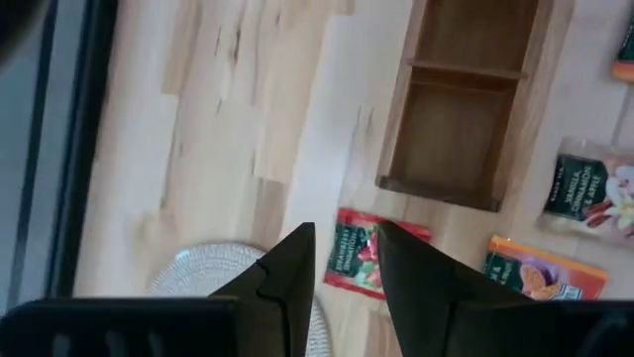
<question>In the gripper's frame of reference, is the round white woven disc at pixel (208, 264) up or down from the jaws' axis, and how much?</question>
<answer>down by 11.8 cm</answer>
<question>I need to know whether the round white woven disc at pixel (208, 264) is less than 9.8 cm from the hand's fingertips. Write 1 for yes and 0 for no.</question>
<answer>0</answer>
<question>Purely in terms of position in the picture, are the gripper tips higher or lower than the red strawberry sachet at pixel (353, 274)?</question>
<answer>higher</answer>
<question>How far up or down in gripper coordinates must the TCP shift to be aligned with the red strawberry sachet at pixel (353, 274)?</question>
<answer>down by 10.6 cm</answer>
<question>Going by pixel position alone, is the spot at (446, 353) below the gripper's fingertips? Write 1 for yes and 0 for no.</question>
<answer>1</answer>
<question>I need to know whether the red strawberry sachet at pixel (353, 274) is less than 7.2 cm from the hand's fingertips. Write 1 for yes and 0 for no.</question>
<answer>0</answer>
